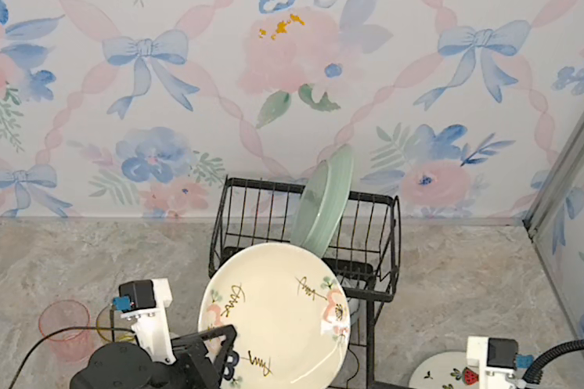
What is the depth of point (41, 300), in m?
1.097
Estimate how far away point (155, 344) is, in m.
0.606
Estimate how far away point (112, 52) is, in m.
0.983
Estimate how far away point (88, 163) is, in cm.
115.1
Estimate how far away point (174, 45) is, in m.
0.977
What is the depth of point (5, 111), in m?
1.065
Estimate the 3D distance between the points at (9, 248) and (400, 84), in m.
0.815
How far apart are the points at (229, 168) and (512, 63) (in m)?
0.532
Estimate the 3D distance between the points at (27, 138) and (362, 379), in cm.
75.9
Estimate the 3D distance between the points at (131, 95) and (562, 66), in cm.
74.8
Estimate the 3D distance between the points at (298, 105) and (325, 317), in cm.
49.9
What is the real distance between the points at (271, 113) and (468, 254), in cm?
49.2
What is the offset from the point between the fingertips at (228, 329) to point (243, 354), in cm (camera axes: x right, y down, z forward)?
1.8, 2.9, 0.2
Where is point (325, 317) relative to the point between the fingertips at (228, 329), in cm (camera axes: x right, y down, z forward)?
11.9, -1.3, 3.6
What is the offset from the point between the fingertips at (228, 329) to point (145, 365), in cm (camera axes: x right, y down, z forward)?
-7.5, 1.6, -17.6
